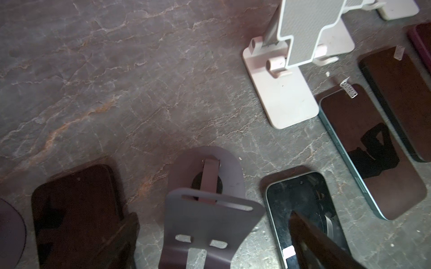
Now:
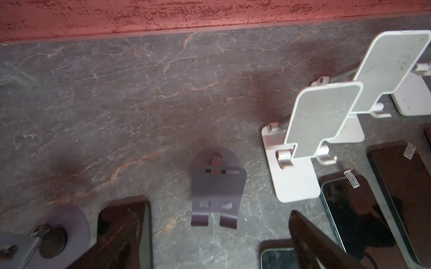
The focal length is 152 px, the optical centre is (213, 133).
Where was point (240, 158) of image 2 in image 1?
[223, 91]
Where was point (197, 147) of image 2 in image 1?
[165, 87]
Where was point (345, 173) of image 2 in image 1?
[341, 84]
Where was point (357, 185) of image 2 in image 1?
[355, 94]
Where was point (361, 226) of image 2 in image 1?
[364, 136]
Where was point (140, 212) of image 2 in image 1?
[97, 179]
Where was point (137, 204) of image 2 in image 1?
[91, 169]
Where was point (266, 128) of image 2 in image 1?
[248, 49]
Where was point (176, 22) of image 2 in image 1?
out of view
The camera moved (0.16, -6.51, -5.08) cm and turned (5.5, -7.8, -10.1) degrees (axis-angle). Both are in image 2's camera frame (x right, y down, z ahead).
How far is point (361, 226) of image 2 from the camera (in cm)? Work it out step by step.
In image 1: (364, 136)
Lens distortion: small, but non-square pixels can throw off triangulation
Depth by eye ≈ 20.8 cm
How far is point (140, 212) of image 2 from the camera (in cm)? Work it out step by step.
In image 1: (97, 179)
Lens distortion: small, but non-square pixels can throw off triangulation
Depth by eye ≈ 21.2 cm
